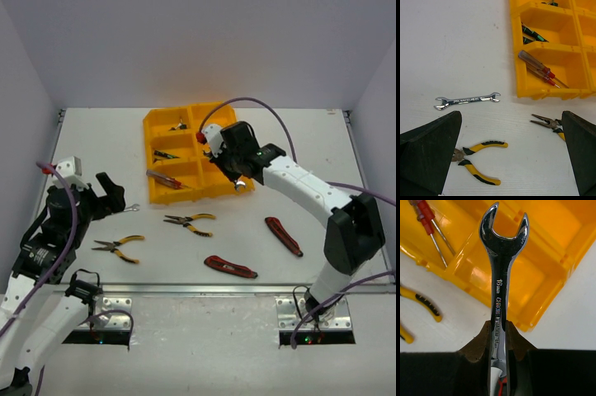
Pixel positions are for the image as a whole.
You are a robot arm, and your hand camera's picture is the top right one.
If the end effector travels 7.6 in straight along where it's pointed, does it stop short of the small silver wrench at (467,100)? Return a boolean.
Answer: False
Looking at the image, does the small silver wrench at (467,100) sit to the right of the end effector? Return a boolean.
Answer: False
